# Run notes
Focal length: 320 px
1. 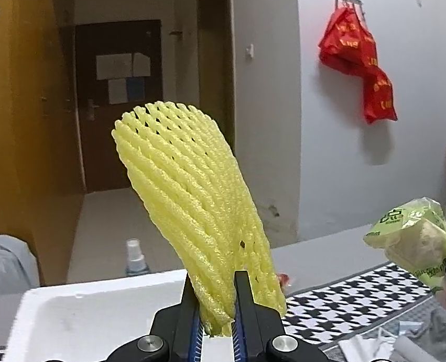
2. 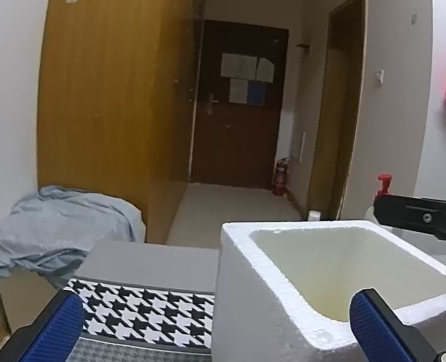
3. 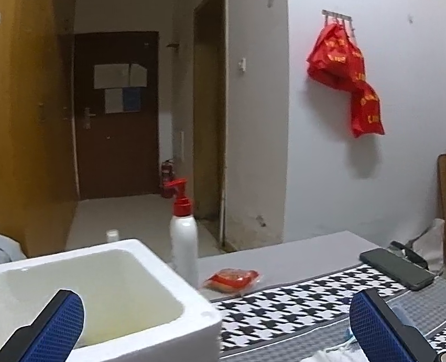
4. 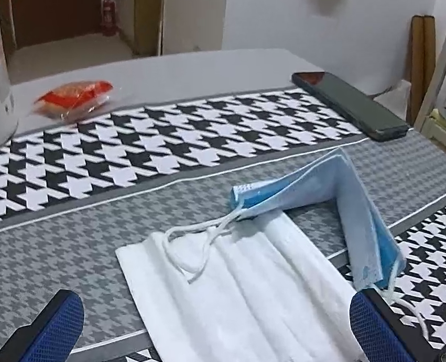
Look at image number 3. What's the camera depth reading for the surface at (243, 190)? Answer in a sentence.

Measured from the camera, the surface at (243, 190) is 2.08 m away.

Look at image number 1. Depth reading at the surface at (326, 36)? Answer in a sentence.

The surface at (326, 36) lies at roughly 1.32 m from the camera.

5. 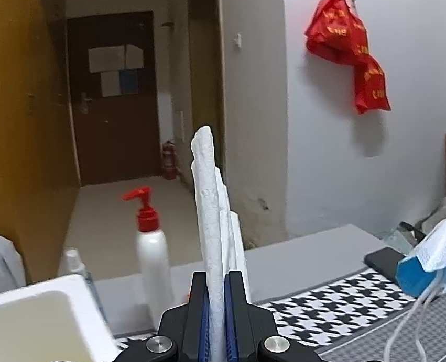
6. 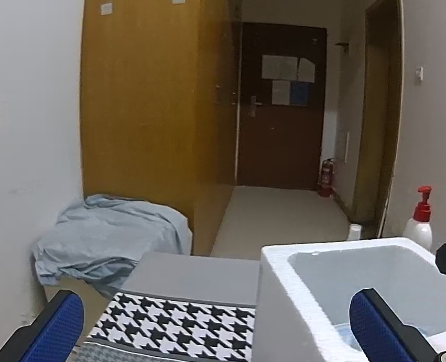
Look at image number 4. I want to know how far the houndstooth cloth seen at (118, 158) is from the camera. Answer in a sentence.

The camera is separated from the houndstooth cloth seen at (118, 158) by 0.26 m.

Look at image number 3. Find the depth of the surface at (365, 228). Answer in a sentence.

The scene depth at the surface at (365, 228) is 1.83 m.

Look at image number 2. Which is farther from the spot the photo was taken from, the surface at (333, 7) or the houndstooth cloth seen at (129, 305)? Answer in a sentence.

Of the surface at (333, 7) and the houndstooth cloth seen at (129, 305), the more distant from the viewpoint is the surface at (333, 7).

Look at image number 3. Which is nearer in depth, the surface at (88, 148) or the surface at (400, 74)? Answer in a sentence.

Of the surface at (400, 74) and the surface at (88, 148), the one nearer the lens is the surface at (400, 74).

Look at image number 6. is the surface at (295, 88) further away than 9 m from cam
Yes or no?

No

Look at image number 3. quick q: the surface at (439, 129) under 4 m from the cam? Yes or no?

Yes

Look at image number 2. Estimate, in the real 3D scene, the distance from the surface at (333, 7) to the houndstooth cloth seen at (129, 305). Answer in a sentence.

Measured point to point, the surface at (333, 7) and the houndstooth cloth seen at (129, 305) are 3.04 m apart.

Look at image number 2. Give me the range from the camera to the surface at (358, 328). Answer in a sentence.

The estimated depth of the surface at (358, 328) from the camera is 0.10 m.

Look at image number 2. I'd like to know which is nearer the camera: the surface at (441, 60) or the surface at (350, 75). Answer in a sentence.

Between the surface at (441, 60) and the surface at (350, 75), the one more in the foreground is the surface at (441, 60).

